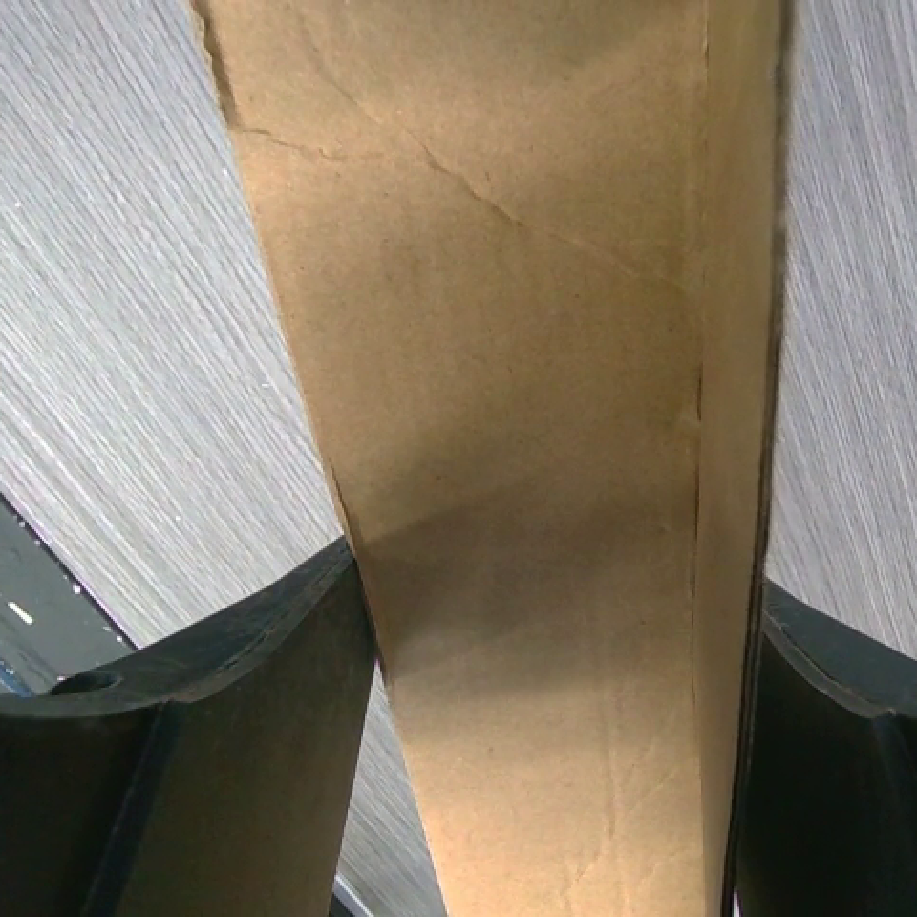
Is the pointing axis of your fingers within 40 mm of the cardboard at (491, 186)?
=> no
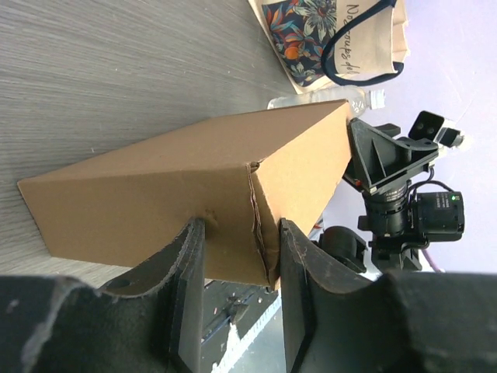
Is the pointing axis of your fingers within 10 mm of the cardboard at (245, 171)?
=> no
